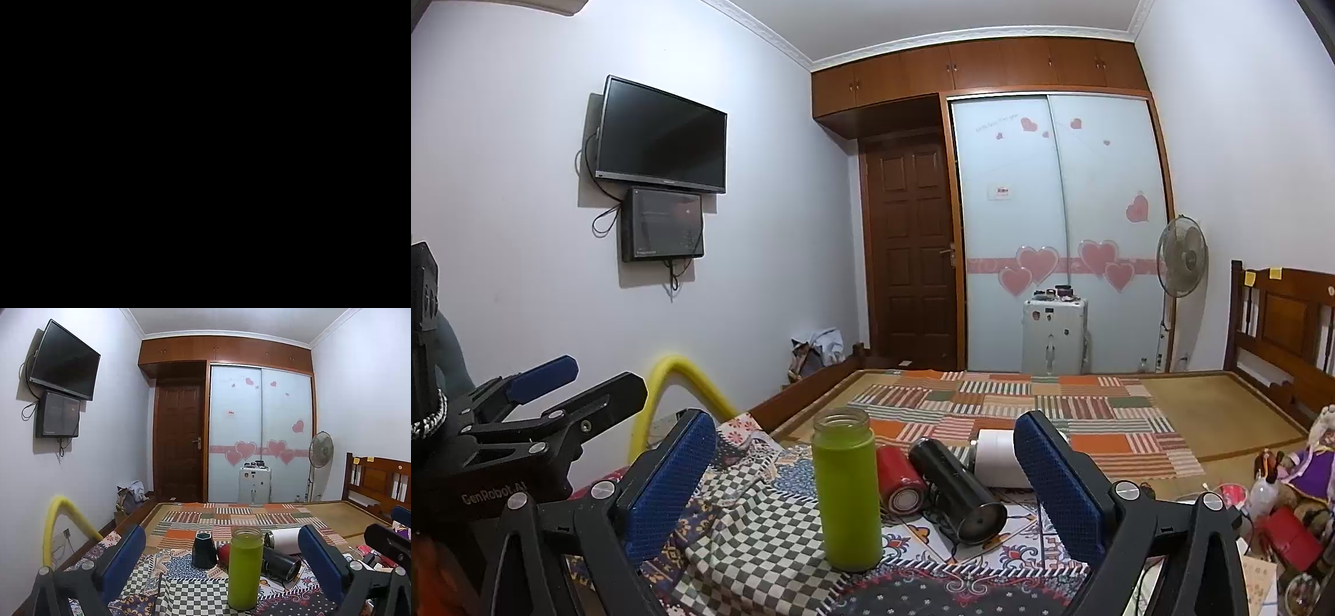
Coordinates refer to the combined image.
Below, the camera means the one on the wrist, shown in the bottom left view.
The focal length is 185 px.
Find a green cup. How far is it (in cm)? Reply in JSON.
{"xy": [245, 570], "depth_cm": 28.3}
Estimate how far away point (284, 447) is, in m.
2.353
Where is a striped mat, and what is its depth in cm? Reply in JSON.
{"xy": [237, 517], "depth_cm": 129.3}
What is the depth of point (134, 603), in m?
0.271
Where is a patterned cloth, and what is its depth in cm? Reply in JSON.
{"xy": [192, 610], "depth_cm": 29.2}
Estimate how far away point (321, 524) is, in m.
1.114
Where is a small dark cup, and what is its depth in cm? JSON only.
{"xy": [204, 550], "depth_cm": 45.2}
